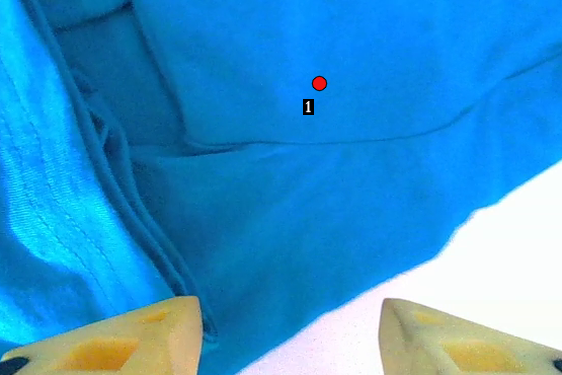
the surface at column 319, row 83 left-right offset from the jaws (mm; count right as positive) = +9
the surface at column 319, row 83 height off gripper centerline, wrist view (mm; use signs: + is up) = +38
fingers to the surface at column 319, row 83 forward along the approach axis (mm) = 71
